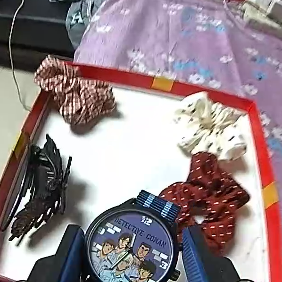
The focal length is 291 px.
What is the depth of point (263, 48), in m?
0.513
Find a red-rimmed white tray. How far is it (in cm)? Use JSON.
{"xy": [271, 192], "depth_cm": 27.9}
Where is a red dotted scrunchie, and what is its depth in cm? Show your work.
Location: (206, 199)
Edges: (177, 181), (234, 232)
Span in pixels = √((234 − 177)² + (232 − 181)²) = 76 px
Actual span ≈ 6.9 cm
Distance = focal length × actual span / span in pixels = 291 × 6.9 / 76 = 26.4 cm
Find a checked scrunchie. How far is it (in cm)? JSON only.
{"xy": [75, 93], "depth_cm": 29.8}
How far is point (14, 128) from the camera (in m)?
1.272
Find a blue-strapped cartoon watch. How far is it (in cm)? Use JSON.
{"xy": [131, 257], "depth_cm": 10.7}
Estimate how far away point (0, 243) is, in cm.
22.7
